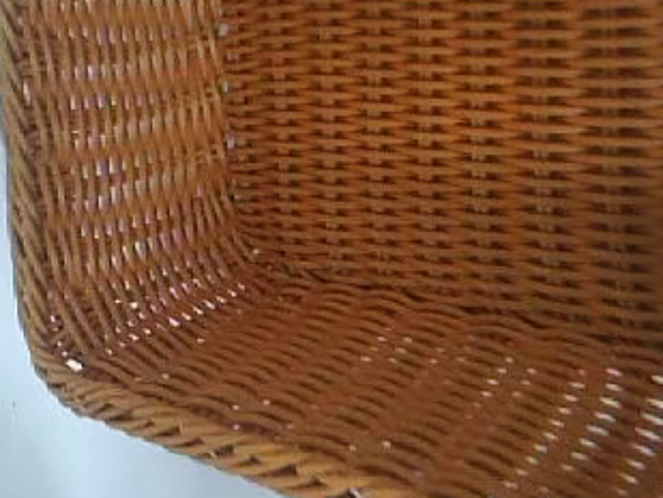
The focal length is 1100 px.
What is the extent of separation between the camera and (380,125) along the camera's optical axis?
0.357 m

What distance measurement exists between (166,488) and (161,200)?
168mm

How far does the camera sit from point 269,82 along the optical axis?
0.387 meters

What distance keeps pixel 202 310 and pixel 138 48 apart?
9.8 cm

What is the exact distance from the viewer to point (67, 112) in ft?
1.230

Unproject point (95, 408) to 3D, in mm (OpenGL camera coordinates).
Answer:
(-77, -51, -357)

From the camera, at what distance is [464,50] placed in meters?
0.331

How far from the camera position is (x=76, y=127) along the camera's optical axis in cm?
37.9

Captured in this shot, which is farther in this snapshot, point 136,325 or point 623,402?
point 136,325

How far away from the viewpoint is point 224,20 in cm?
39.7

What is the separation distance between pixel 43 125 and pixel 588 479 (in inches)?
8.46

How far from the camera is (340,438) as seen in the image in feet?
0.987

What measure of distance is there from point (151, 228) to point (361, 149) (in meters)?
0.090

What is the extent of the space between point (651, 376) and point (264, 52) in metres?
0.173

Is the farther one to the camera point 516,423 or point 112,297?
point 112,297

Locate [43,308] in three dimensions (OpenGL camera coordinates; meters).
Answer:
(-0.101, -0.021, -0.382)

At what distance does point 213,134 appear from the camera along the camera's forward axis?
1.339 ft

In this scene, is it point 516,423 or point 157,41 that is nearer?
point 516,423

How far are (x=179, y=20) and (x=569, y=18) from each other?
155 millimetres

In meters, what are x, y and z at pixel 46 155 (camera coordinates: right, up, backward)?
(-0.100, 0.032, -0.373)

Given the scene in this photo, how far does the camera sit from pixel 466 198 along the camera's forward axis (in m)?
0.339
